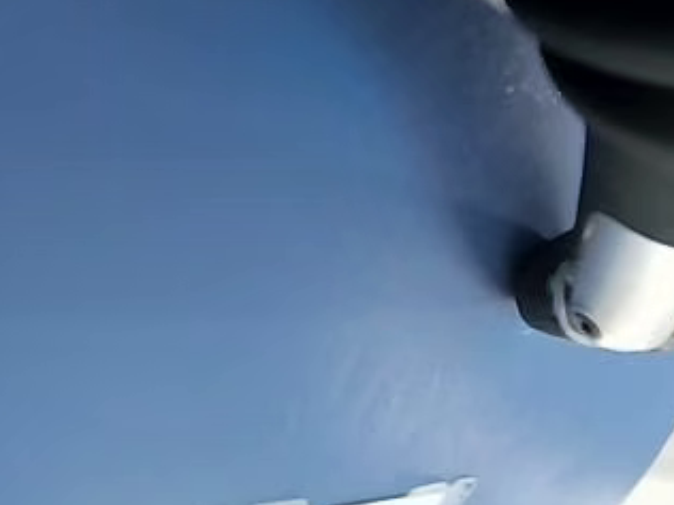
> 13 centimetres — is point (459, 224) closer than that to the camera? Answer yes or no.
yes
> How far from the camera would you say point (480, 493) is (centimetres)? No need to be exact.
15 centimetres
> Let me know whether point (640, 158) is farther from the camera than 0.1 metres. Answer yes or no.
no
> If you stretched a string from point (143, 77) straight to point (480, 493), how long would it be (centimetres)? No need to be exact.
12 centimetres
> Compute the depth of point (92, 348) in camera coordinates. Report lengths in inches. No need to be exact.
3 inches
